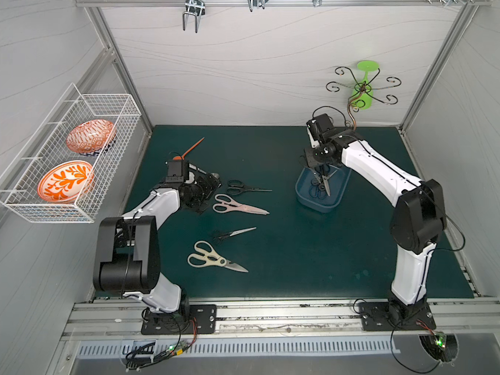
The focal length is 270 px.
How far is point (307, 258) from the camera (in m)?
0.87
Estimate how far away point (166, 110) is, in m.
1.19
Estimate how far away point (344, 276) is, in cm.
83.0
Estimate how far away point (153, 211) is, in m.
0.53
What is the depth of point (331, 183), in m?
1.02
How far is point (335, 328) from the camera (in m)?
0.75
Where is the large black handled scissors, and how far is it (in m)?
(235, 187), 1.030 m
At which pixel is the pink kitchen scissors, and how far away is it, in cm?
(224, 204), 98.4 cm
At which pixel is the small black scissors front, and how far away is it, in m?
(218, 237), 0.905 m
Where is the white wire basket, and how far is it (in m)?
(67, 172), 0.648 m
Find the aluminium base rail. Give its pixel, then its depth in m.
(87, 319), 0.763 m
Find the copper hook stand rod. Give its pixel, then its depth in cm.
(358, 99), 95.3 cm
